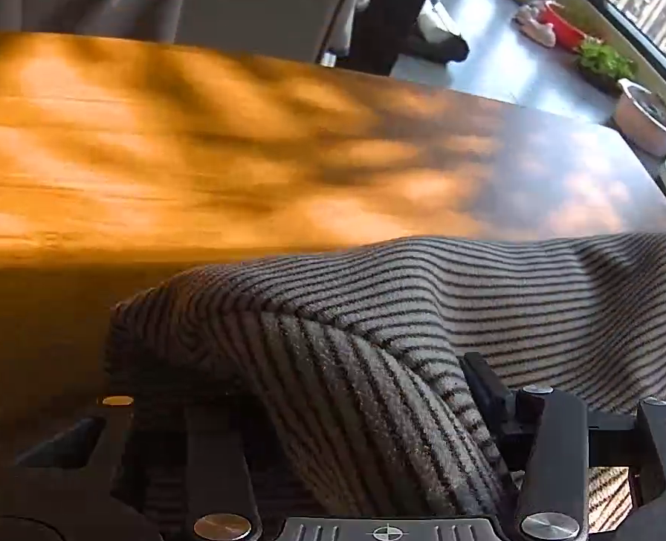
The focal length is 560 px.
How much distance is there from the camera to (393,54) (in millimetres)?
1355

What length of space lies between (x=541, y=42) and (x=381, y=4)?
4.251 feet

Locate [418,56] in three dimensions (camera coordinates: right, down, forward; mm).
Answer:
(252, -648, 1591)

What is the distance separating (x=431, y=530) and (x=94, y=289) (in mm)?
166

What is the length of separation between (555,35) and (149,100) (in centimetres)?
241.5

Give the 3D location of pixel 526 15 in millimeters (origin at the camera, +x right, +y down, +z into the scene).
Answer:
(855, -1138, 2202)

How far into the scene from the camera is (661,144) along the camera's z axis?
1.762 metres

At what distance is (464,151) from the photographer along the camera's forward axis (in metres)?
0.333

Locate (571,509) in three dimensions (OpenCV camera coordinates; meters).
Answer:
(0.030, 0.032, 0.063)

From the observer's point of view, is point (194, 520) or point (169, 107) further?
point (169, 107)

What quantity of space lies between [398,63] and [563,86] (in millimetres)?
821

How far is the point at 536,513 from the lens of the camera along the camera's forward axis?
63 mm

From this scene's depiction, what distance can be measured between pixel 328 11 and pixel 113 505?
2.365 feet

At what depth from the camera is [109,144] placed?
0.239 metres

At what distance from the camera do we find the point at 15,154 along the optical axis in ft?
0.711

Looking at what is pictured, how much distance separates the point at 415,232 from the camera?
27.1 cm

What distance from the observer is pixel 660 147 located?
177.1 cm

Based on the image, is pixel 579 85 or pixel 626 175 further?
pixel 579 85

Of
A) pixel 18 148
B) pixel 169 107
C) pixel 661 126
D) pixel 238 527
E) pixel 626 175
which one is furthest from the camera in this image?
pixel 661 126

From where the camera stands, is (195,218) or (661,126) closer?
(195,218)

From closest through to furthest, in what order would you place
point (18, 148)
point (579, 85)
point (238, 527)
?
point (238, 527) < point (18, 148) < point (579, 85)

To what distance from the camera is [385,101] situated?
0.338 m

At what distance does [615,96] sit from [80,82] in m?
2.303
